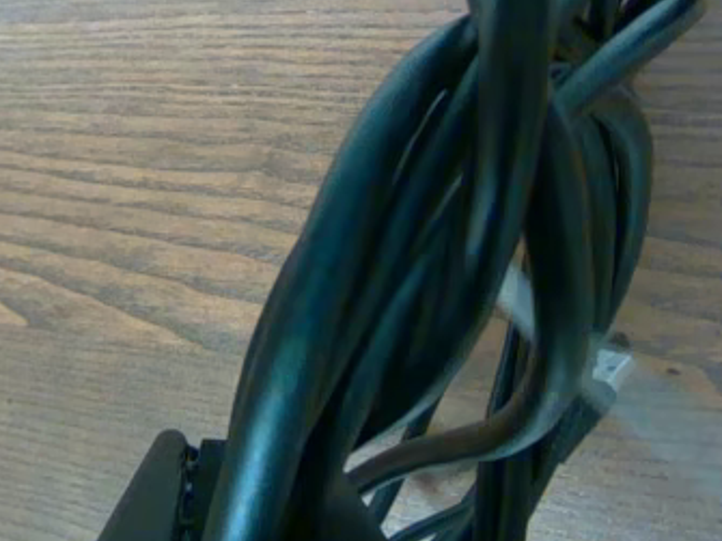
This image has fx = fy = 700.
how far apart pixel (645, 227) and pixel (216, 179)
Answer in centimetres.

I'd say 15.0 centimetres.

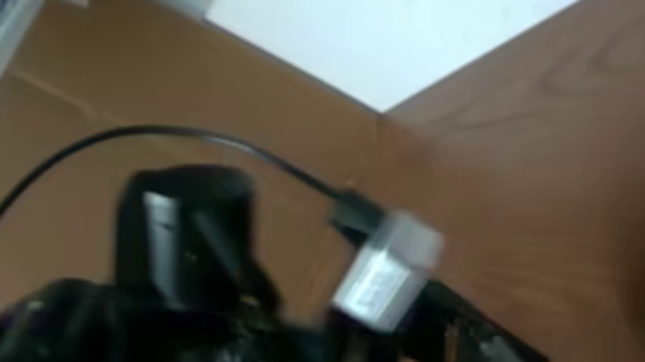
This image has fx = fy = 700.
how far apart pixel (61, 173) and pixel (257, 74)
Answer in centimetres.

I'd say 35.0 centimetres.

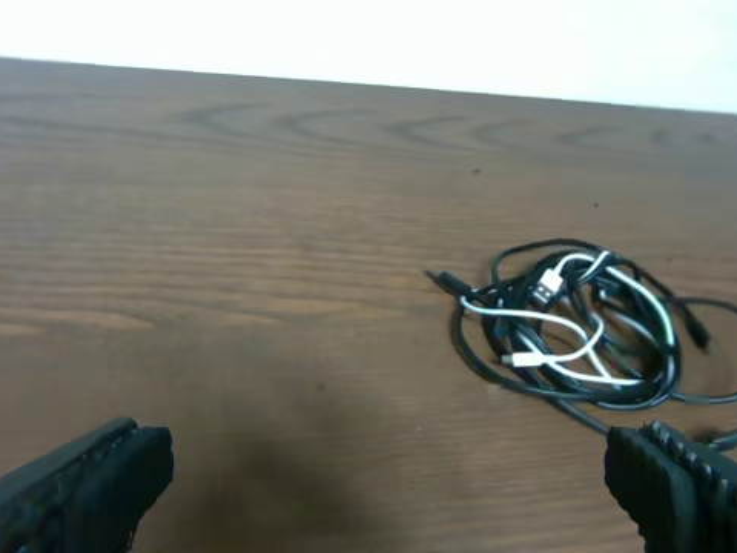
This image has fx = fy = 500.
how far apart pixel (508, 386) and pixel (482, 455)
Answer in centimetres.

I'd say 5.2 centimetres.

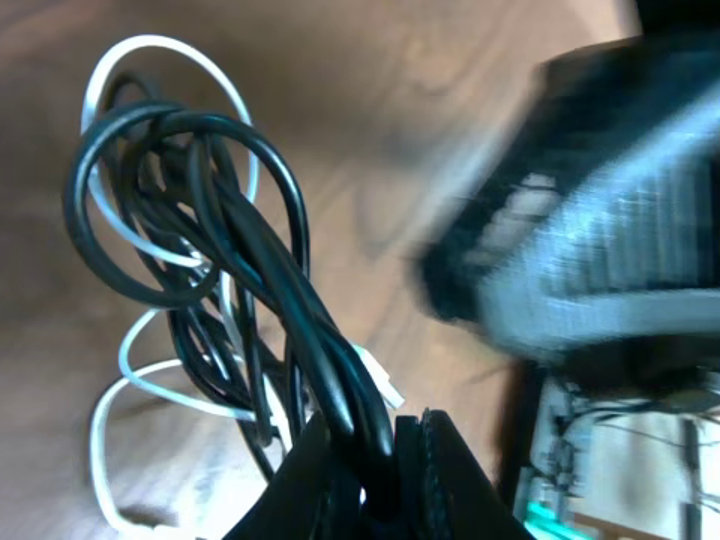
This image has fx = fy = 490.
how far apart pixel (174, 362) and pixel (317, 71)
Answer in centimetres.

I'd say 24.1 centimetres.

